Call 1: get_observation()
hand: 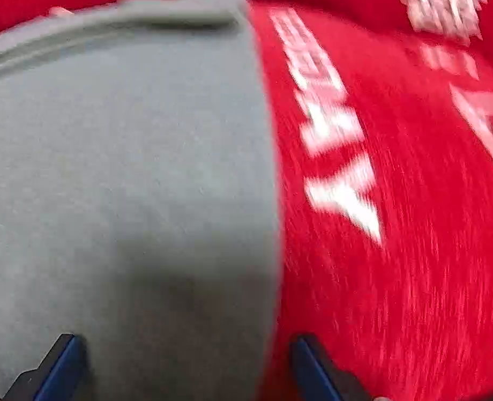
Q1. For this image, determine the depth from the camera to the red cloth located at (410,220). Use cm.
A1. 14.0

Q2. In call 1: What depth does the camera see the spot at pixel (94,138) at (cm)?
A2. 14.5

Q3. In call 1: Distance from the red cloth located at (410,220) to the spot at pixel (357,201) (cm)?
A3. 2.8

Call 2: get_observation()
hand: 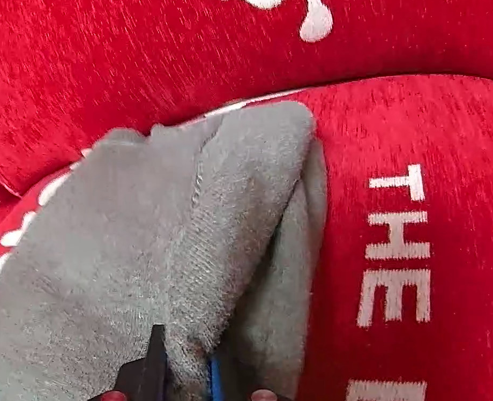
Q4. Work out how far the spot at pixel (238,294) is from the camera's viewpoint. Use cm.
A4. 11.1

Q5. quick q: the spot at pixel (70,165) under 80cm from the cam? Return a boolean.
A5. True

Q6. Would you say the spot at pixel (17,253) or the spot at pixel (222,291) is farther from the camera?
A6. spot at pixel (17,253)

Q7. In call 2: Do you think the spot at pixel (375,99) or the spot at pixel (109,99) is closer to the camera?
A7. spot at pixel (375,99)

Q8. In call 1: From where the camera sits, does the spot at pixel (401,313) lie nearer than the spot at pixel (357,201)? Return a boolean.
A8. True

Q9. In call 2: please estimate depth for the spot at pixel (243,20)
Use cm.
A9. 24.3

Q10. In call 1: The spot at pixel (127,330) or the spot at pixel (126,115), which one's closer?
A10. spot at pixel (127,330)

